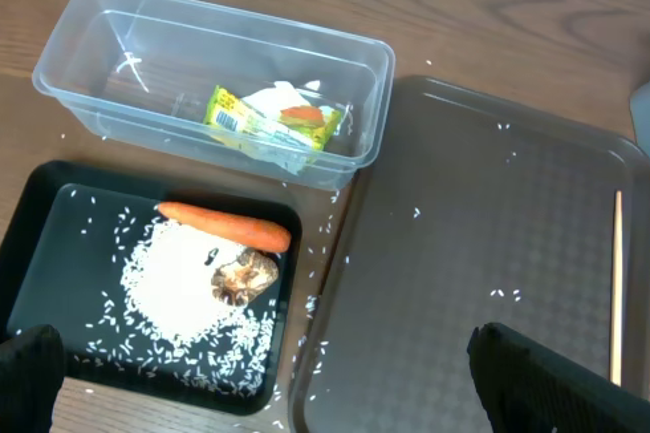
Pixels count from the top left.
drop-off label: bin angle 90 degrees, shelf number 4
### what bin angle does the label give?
90 degrees

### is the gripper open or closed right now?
it's open

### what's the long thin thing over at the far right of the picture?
it's a thin, light-coloured wooden stick, like a chopstick.

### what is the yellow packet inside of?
the clear plastic container

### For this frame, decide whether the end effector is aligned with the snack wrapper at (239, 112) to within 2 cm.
no

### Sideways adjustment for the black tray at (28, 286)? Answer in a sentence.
In the left-right direction, the black tray at (28, 286) is displaced from the claw by 23.4 cm left.

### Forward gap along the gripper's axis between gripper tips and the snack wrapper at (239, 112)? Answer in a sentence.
Only counting the approach direction, the snack wrapper at (239, 112) is forward of the fingertip plane by 35.3 cm.

